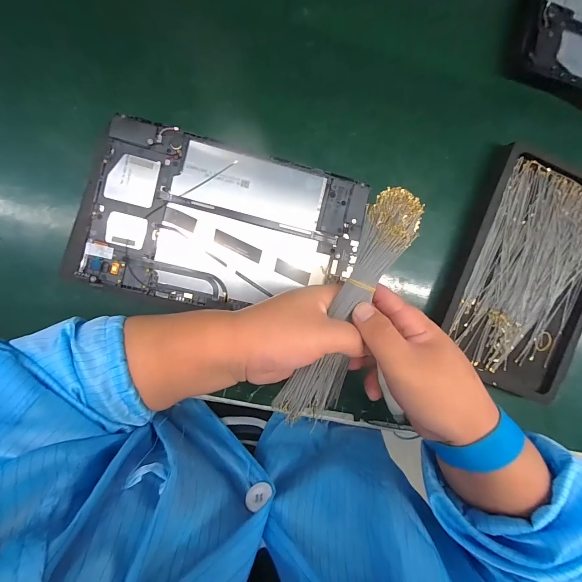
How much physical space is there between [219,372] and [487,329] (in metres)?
0.287

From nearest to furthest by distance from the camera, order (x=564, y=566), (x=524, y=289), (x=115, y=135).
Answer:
(x=564, y=566), (x=115, y=135), (x=524, y=289)

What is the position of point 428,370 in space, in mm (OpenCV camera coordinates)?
(88, 51, 193)

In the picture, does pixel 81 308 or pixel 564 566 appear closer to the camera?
pixel 564 566

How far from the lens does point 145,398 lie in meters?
0.209

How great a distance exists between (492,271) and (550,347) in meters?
0.110

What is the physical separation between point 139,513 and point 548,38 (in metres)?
0.534

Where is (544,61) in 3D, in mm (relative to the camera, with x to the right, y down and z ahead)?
(264, -239, 315)

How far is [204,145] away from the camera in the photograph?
0.274m

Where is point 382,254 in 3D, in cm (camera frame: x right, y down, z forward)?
(6.2, -2.5, 20.5)

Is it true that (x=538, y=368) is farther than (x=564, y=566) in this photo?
Yes

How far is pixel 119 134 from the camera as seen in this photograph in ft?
0.862

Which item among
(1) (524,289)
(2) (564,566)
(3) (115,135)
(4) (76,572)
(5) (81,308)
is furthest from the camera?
(1) (524,289)

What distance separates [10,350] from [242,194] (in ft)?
0.661

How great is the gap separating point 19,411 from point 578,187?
1.673 feet

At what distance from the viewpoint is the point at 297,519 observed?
210 millimetres

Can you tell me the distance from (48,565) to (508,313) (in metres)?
0.394

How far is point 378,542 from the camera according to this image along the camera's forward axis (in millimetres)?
187

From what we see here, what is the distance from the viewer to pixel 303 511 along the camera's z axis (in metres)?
0.214

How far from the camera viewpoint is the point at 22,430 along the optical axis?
0.508ft

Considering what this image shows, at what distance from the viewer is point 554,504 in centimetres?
17.3

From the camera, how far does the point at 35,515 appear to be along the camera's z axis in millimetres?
138

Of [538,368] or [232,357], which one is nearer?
[232,357]
